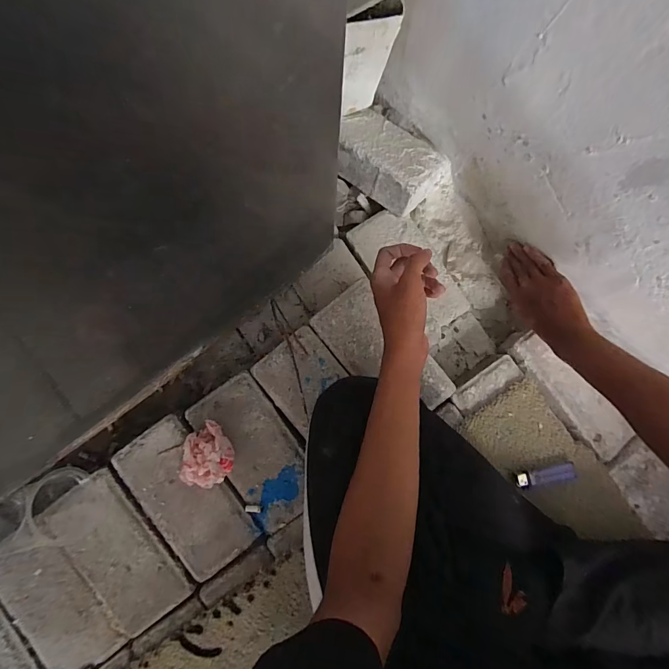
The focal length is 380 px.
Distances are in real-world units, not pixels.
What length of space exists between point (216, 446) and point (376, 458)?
0.680ft

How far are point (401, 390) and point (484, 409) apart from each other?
21.4 centimetres

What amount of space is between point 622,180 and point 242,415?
512 mm

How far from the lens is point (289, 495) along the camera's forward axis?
52.8 centimetres

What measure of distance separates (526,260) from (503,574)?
404mm

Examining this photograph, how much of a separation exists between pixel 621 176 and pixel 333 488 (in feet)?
1.457

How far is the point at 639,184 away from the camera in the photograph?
0.373 m

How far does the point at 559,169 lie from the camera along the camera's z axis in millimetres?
440

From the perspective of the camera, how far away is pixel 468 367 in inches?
23.32

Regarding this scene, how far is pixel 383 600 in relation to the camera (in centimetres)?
35.6

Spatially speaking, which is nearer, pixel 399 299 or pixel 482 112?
pixel 399 299

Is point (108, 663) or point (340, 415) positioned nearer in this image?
point (340, 415)

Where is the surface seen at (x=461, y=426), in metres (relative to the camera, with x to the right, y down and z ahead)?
(0.177, 0.128, 0.530)

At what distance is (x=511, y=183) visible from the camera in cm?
51.4

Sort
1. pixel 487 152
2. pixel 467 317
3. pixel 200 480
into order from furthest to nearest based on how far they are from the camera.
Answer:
1. pixel 467 317
2. pixel 487 152
3. pixel 200 480

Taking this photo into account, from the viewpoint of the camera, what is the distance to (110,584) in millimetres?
511

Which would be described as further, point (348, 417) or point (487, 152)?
point (487, 152)

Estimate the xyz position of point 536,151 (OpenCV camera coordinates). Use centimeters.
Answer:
(24.1, -21.8, 45.3)

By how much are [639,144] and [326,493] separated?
467 millimetres

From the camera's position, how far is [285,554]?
0.516 meters

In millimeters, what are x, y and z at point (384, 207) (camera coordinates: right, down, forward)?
(79, -202, 607)

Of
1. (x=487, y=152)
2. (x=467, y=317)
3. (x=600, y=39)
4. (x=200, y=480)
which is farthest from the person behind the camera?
(x=467, y=317)

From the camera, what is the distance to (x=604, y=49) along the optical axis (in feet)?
1.091
